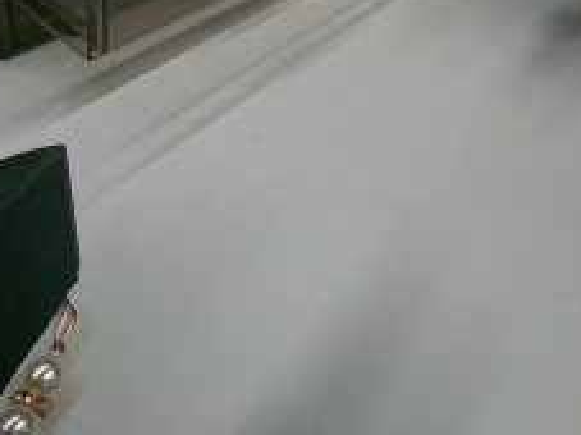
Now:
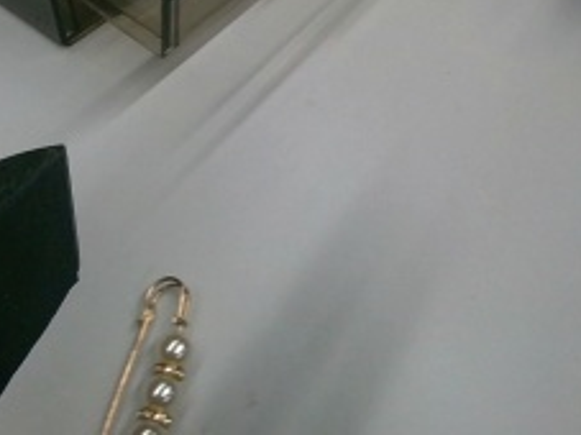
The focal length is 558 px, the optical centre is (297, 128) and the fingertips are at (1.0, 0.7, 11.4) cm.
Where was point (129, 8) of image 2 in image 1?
[64, 15]
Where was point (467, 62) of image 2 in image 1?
[425, 110]
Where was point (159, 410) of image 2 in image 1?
out of view
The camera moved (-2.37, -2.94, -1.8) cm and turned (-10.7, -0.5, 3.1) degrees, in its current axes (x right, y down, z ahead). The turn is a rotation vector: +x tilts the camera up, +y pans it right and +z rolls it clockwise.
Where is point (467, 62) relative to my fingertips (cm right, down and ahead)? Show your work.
Match in image 1: (425, 110)
Lens distortion: small
Without the rotation = (425, 110) rotated by (10.7, 0.5, -3.1) degrees = (429, -4)
Disparity in y = -4 - 62 = -66 px
Pixels from centre = -4 - 128 = -132 px
Depth = (focal length * move down - pixels from centre * move ahead) / disparity = (558 * (-2.94) - (-132) * (-1.8)) / (-66) = (-1640.52 - 237.6) / (-66) = -1878.12 / (-66) = 28.5 cm
Right of the camera = (x - centre x) * depth / focal length = (467 - 297) * 28.5 / 558 = 8.7 cm
Down from the camera = (y - centre y) * depth / focal length = (62 - 128) * 28.5 / 558 = -3.4 cm
Offset = (right, down, depth) - fingertips = (8.7, -3.4, 28.5) - (1.0, 0.7, 11.4) = (7.7, -4.1, 17.1) cm
Between the fingers? no
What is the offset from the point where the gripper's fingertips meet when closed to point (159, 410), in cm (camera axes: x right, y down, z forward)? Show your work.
Match in image 1: out of view, so can't triangulate
Depth by eye ≈ 17.0 cm
Right of the camera = (x - centre x) * depth / focal length = (159 - 297) * 17.0 / 558 = -4.2 cm
Down from the camera = (y - centre y) * depth / focal length = (410 - 128) * 17.0 / 558 = 8.6 cm
Offset = (right, down, depth) - fingertips = (-4.2, 8.6, 17.0) - (1.0, 0.7, 11.4) = (-5.2, 7.9, 5.6) cm
Between the fingers? no
